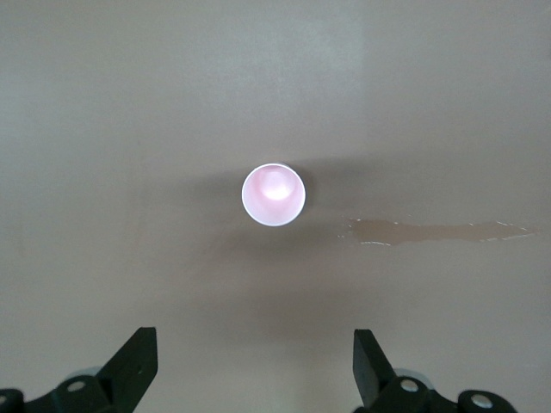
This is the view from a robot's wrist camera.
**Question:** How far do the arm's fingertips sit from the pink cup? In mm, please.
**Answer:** 313 mm

